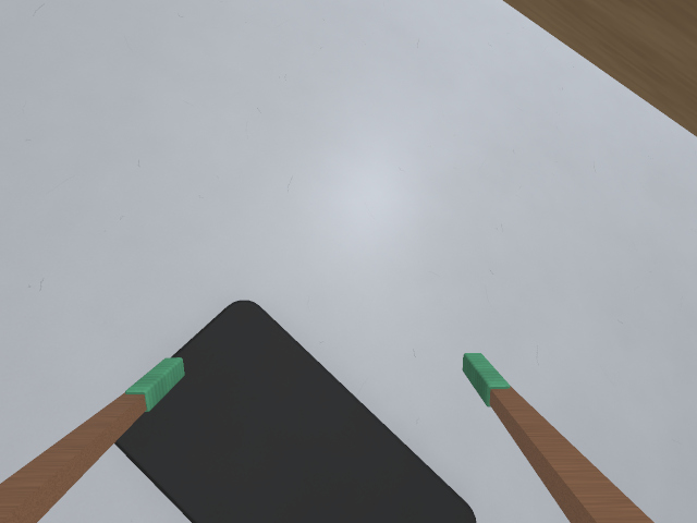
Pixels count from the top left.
distance camera to pixel column 328, row 348: 15.1 cm.
estimated depth of the phone near column 277, row 438: 12.6 cm.
pixel column 246, row 366 camera distance: 13.2 cm.
